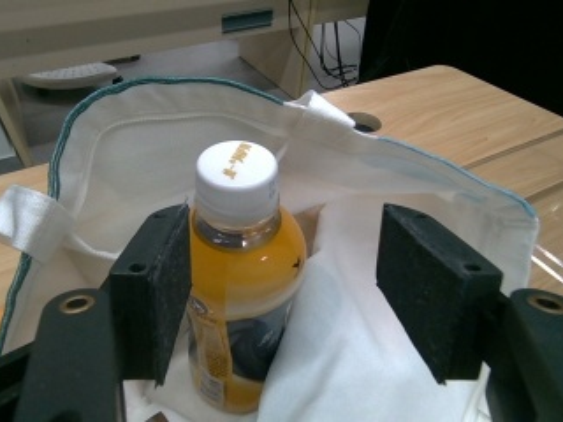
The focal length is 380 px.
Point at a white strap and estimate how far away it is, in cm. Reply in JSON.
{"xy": [30, 222], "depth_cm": 14.4}
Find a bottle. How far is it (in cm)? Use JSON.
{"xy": [248, 250], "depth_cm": 14.3}
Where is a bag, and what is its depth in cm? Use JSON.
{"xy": [349, 373], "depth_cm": 19.8}
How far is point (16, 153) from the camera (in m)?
1.303
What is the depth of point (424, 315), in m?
0.081
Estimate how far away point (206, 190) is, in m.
0.130
